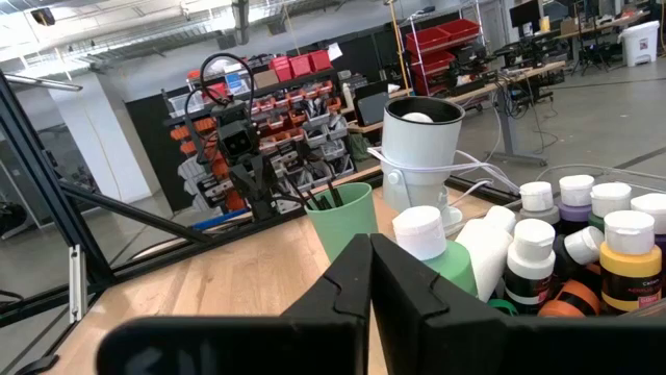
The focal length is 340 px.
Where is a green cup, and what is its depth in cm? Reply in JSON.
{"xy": [348, 220], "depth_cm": 38.9}
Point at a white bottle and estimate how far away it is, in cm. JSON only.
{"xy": [484, 235], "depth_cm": 30.2}
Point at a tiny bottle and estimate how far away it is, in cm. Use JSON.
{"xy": [531, 256], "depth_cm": 26.7}
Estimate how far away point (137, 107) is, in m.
3.52
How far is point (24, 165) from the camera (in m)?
0.61
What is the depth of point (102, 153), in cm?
443.6
